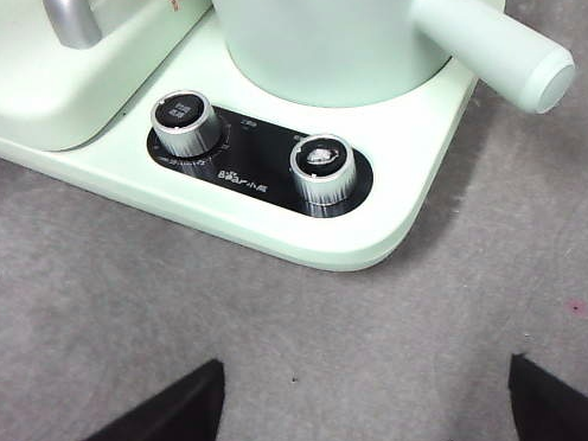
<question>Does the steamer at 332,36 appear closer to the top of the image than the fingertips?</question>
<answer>Yes.</answer>
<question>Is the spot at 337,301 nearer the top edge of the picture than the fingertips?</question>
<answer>Yes.</answer>
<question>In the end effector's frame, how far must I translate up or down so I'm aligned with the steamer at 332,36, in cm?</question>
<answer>7.4 cm up.</answer>
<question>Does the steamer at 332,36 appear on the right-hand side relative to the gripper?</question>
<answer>No.</answer>
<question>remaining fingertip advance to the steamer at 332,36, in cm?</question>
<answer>19.2 cm forward.</answer>
